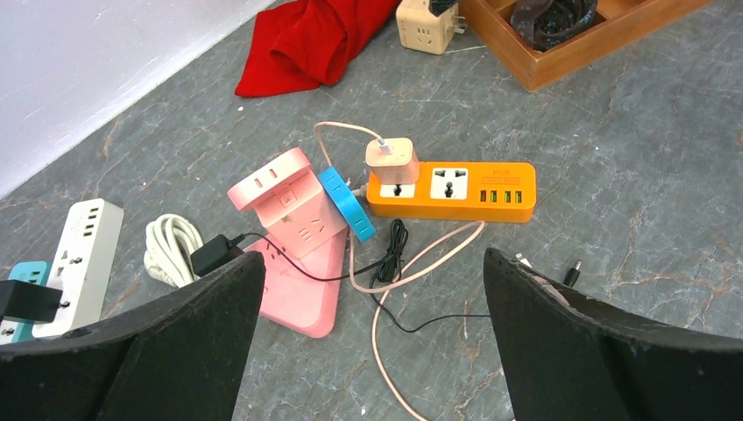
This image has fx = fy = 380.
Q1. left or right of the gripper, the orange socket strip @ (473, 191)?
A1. Right, I think.

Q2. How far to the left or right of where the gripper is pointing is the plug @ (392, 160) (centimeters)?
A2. 1.6 cm right, more or less.

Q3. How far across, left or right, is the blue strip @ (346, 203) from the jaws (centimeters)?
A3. Best guess: 2.2 cm left.

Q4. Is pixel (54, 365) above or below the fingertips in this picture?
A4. Pixel (54, 365) appears below the fingertips in the picture.

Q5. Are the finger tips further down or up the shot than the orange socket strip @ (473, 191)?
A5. In the shot, the finger tips appear further down.

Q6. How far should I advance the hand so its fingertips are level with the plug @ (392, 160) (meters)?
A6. 0.167 m.

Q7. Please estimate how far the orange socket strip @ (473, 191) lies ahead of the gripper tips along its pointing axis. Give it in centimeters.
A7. Roughly 15.8 cm ahead of the tips.

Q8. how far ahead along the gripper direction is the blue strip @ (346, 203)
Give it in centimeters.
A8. Roughly 11.8 cm ahead of the tips.

